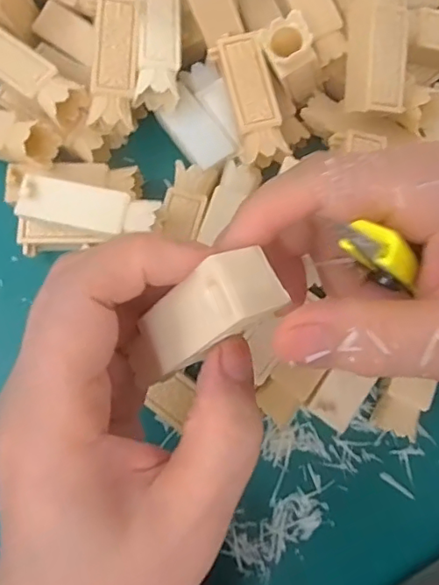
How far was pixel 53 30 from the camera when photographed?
26.5 cm

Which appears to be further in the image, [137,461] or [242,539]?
[242,539]

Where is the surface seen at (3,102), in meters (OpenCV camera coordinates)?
(-0.107, -0.095, 0.265)

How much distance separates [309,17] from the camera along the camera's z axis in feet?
0.80

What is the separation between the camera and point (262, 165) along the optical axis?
25.5 cm

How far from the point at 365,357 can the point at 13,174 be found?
191 millimetres

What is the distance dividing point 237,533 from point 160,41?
227mm

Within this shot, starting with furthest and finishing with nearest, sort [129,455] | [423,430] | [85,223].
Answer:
[423,430], [85,223], [129,455]

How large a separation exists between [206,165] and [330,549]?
7.24 inches

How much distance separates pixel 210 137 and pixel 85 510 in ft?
0.57

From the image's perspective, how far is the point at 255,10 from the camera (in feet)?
0.87

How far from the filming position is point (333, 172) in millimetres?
143

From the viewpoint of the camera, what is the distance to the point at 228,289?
5.60 inches

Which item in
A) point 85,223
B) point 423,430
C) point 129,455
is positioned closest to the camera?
point 129,455

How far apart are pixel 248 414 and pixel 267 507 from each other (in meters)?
0.12

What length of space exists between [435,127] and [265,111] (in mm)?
89

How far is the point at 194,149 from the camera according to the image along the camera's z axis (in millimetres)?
255

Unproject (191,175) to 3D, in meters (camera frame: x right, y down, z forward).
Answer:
(-0.013, -0.058, 0.258)

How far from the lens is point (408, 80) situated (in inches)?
9.58

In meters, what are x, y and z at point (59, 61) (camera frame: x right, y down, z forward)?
(-0.081, -0.117, 0.265)

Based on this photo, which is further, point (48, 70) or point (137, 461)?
point (48, 70)

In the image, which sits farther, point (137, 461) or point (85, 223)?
point (85, 223)

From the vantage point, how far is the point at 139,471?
15.0 cm
